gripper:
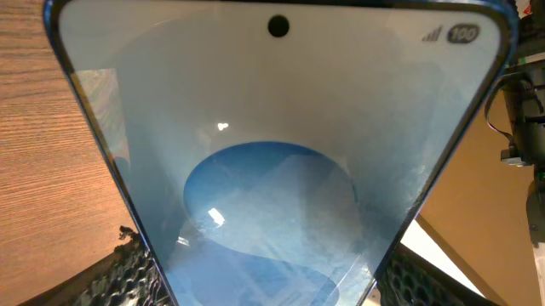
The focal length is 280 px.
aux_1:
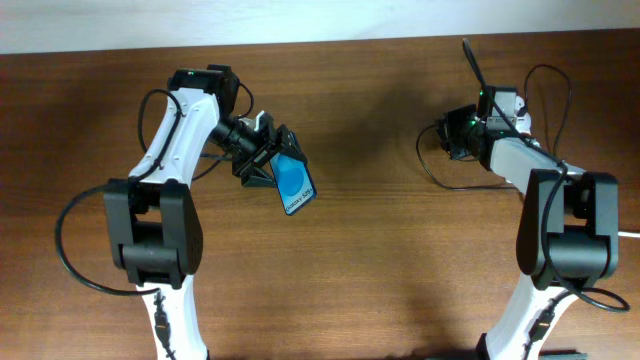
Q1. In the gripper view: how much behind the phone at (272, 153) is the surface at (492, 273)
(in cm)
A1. about 63.8 cm

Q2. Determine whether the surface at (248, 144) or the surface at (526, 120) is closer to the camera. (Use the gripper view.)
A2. the surface at (248, 144)

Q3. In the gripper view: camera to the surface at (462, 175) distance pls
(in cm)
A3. about 72.3 cm

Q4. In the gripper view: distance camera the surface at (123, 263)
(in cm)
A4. about 7.2 cm

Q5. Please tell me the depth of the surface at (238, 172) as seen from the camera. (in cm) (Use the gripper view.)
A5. about 7.3 cm

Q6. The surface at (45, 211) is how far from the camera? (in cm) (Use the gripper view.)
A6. about 17.8 cm

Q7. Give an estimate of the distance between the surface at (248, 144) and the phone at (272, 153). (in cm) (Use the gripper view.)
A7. about 0.7 cm

